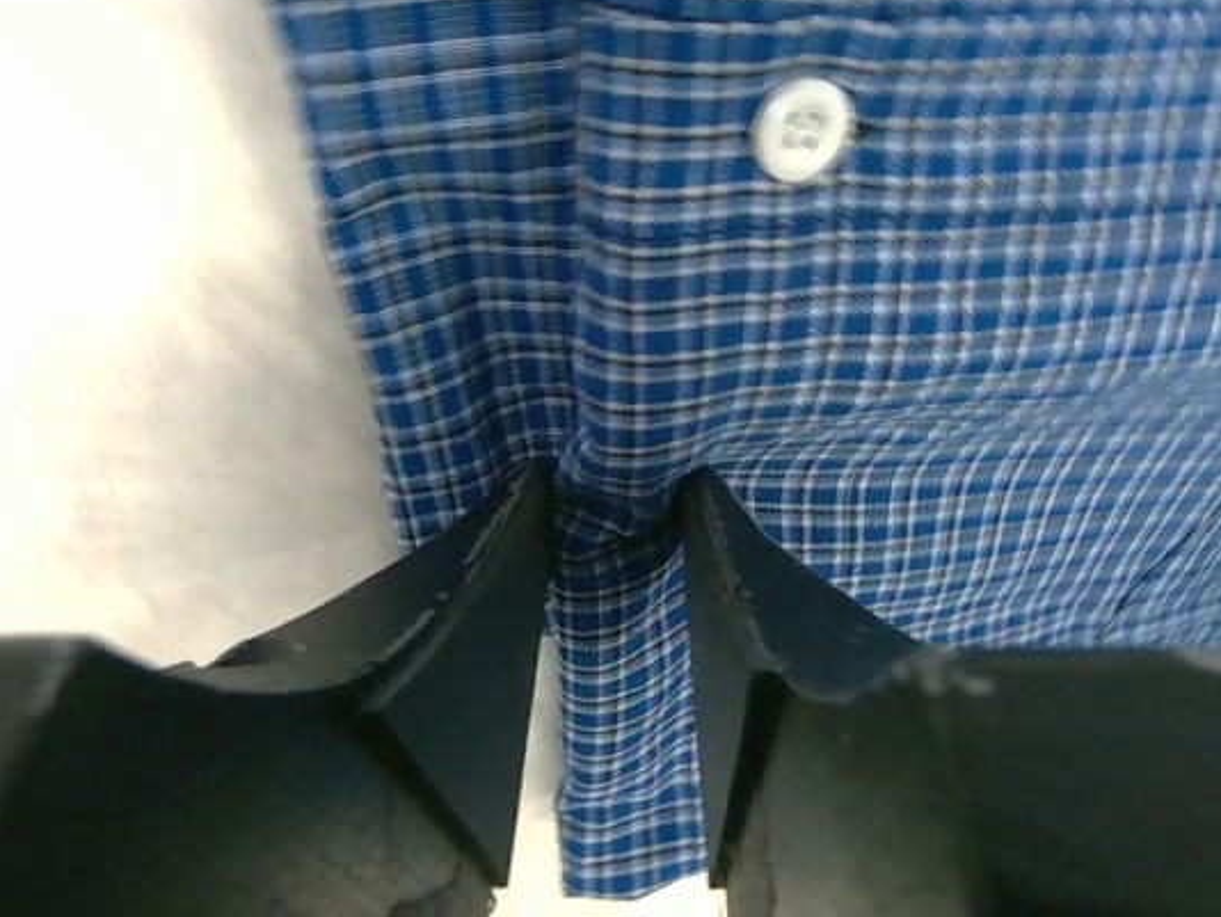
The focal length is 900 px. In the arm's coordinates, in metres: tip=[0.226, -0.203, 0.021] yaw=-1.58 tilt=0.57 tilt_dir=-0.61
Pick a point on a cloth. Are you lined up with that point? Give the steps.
Cloth: at (623, 575)
Going straight down, the gripper lands at: (619, 482)
Error right in the picture ≈ 0.000 m
Error up in the picture ≈ -0.017 m
Picture right, in the arm's axes = (cos(yaw), sin(yaw)) = (cos(-1.58), sin(-1.58)) = (-0.009, -1.000)
Picture up, in the arm's axes = (-sin(yaw), cos(yaw)) = (1.000, -0.009)
Move = error right · picture right + error up · picture up = 0.000 · (-0.009, -1.000) + (-0.017) · (1.000, -0.009) = (-0.017, 0.000) m
Goal = tip + move = (0.226, -0.203) + (-0.017, 0.000) = (0.209, -0.203) m
Distance to move = √((-0.017)² + 0.000²) = 0.017 m
Lined up (within 0.02 m)? 0.017 < 0.02, so yes
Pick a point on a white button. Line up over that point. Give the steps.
White button: at (805, 131)
Going straight down, the gripper lands at: (619, 482)
Error right in the picture ≈ 0.025 m
Error up in the picture ≈ 0.057 m
Picture right, in the arm's axes = (cos(yaw), sin(yaw)) = (cos(-1.58), sin(-1.58)) = (-0.009, -1.000)
Picture up, in the arm's axes = (-sin(yaw), cos(yaw)) = (1.000, -0.009)
Move = error right · picture right + error up · picture up = 0.025 · (-0.009, -1.000) + 0.057 · (1.000, -0.009) = (0.057, -0.026) m
Goal = tip + move = (0.226, -0.203) + (0.057, -0.026) = (0.283, -0.229) m
Distance to move = √(0.057² + (-0.026)²) = 0.063 m
Lined up already (within 0.02 m)? 0.063 ≥ 0.02, so no
